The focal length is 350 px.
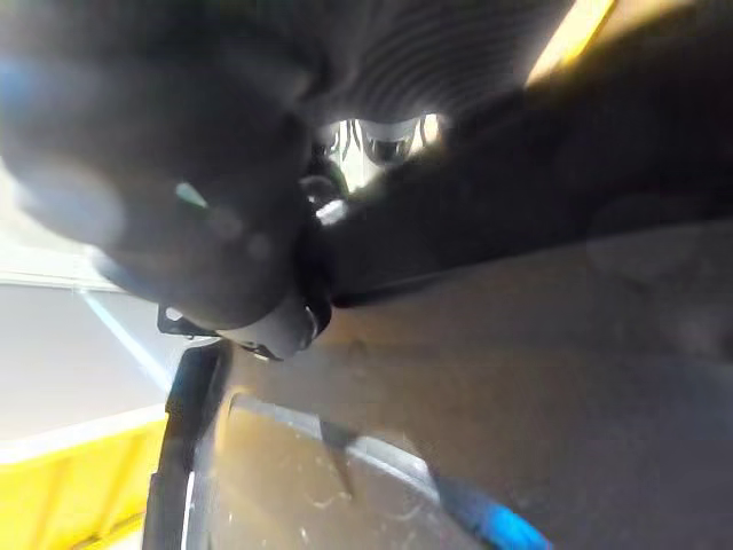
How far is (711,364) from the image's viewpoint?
0.05 m

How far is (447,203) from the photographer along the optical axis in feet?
0.25

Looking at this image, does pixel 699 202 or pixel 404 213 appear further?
pixel 404 213

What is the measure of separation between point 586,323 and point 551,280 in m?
0.01

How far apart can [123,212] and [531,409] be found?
80mm

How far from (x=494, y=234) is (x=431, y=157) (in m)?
0.03

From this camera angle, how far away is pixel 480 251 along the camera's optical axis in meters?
0.07

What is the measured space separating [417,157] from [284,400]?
0.10m

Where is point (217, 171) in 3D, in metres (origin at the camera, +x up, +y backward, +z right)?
(0.017, -0.050, -0.020)

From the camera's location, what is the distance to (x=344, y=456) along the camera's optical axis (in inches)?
4.16

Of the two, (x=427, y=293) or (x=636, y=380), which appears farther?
(x=427, y=293)

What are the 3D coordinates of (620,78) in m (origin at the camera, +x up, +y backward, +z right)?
(0.040, -0.065, 0.050)

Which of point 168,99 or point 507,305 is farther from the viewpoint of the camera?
point 507,305

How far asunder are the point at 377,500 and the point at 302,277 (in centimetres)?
6.6

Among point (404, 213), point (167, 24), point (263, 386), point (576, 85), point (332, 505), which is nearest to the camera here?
point (167, 24)

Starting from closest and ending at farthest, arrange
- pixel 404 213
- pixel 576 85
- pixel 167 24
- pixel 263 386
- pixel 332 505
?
1. pixel 167 24
2. pixel 576 85
3. pixel 404 213
4. pixel 332 505
5. pixel 263 386

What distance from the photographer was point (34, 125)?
4.1 centimetres

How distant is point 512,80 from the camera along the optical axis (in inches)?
2.22

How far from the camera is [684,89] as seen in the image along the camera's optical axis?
0.06 metres

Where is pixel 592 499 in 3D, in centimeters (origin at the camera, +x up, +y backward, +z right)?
(-3.8, -6.3, 4.3)

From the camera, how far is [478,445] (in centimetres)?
7.8

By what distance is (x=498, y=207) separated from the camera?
2.72 inches
